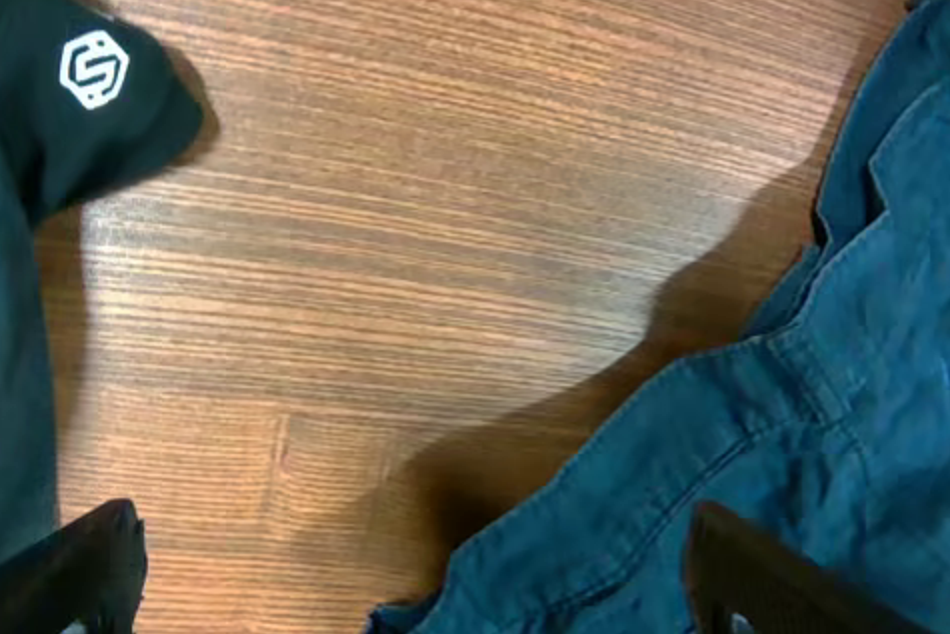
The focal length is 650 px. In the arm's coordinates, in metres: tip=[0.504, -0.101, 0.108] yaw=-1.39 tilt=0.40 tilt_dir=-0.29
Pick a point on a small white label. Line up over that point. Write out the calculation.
Small white label: at (95, 61)
Going straight down, the gripper lands at: (348, 371)
Error right in the image ≈ -0.066 m
Error up in the image ≈ 0.087 m
Image right, in the arm's axes = (cos(yaw), sin(yaw)) = (cos(-1.39), sin(-1.39)) = (0.180, -0.984)
Image up, in the arm's axes = (-sin(yaw), cos(yaw)) = (0.984, 0.180)
Move = error right * image right + error up * image up = -0.066 * (0.180, -0.984) + 0.087 * (0.984, 0.180) = (0.074, 0.081) m
New position = tip + move = (0.504, -0.101) + (0.074, 0.081) = (0.578, -0.020) m
Distance to move = sqrt(0.074^2 + 0.081^2) = 0.110 m
Lined up before the move (within 0.02 m)? 0.110 >= 0.02, so no
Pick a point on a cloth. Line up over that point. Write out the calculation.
Cloth: at (861, 425)
Going straight down, the gripper lands at: (348, 371)
Error right in the image ≈ 0.193 m
Error up in the image ≈ -0.026 m
Image right, in the arm's axes = (cos(yaw), sin(yaw)) = (cos(-1.39), sin(-1.39)) = (0.180, -0.984)
Image up, in the arm's axes = (-sin(yaw), cos(yaw)) = (0.984, 0.180)
Move = error right * image right + error up * image up = 0.193 * (0.180, -0.984) + (-0.026) * (0.984, 0.180) = (0.009, -0.195) m
New position = tip + move = (0.504, -0.101) + (0.009, -0.195) = (0.513, -0.296) m
Distance to move = sqrt(0.009^2 + (-0.195)^2) = 0.195 m
Lined up before the move (within 0.02 m)? 0.195 >= 0.02, so no
